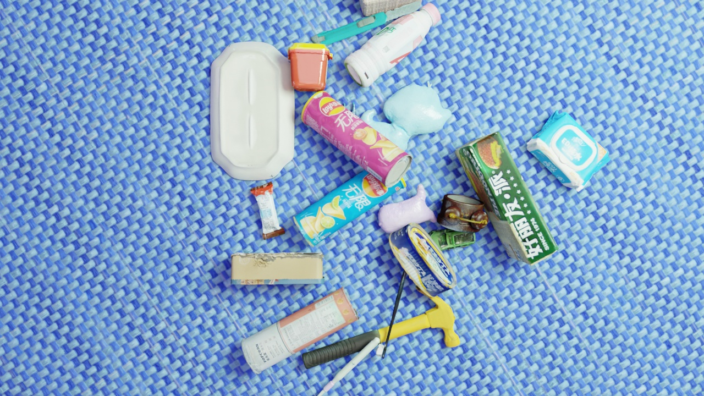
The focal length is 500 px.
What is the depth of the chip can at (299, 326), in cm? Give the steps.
Edge pixels: (246, 360), (351, 304)
Real size parallel to the image plane ≈ 22.3 cm
Size in pixels = √((351 - 246)² + (360 - 304)²) = 119 px
Depth = focal length × real size / size in pixels = 500 × 22.3 / 119 = 93.7 cm
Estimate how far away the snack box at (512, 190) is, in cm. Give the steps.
Edge pixels: (475, 139), (538, 261)
Real size parallel to the image plane ≈ 25.2 cm
Size in pixels = √((538 - 475)² + (261 - 139)²) = 137 px
Depth = focal length × real size / size in pixels = 500 × 25.2 / 137 = 92.0 cm
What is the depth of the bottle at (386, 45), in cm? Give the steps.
Edge pixels: (351, 77), (437, 8)
Real size parallel to the image plane ≈ 20.5 cm
Size in pixels = √((437 - 351)² + (77 - 8)²) = 110 px
Depth = focal length × real size / size in pixels = 500 × 20.5 / 110 = 93.2 cm
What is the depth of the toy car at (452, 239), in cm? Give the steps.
Edge pixels: (433, 240), (475, 235)
Real size parallel to the image plane ≈ 8.1 cm
Size in pixels = √((475 - 433)² + (240 - 235)²) = 42 px
Depth = focal length × real size / size in pixels = 500 × 8.1 / 42 = 96.4 cm
